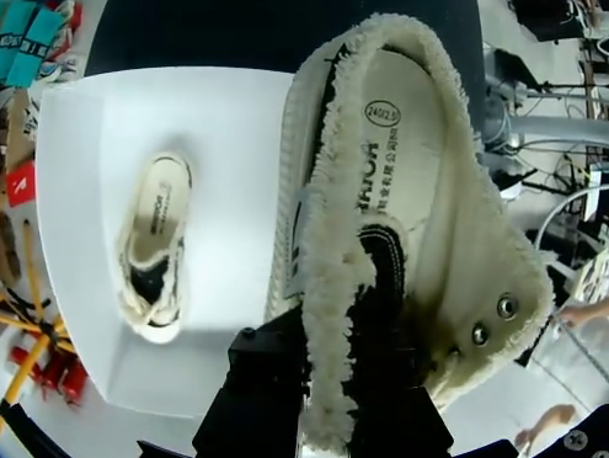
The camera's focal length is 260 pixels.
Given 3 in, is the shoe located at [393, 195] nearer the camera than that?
No
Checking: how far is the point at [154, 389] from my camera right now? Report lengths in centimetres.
25.7 cm
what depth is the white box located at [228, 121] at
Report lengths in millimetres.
298 mm
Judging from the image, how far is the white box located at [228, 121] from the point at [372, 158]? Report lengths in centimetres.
25.4 cm
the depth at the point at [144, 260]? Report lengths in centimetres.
24.4 cm
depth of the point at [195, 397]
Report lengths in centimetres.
26.6 cm
